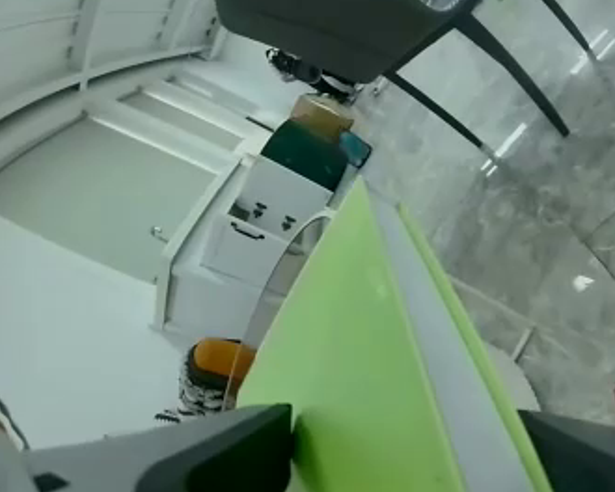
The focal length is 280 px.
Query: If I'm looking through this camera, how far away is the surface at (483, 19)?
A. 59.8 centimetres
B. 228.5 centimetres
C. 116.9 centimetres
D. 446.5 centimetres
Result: C
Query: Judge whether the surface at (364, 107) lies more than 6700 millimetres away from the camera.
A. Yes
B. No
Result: B
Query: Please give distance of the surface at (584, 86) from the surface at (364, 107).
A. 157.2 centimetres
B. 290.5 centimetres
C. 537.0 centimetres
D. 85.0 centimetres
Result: B
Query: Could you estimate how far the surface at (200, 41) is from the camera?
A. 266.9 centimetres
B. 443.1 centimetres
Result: B
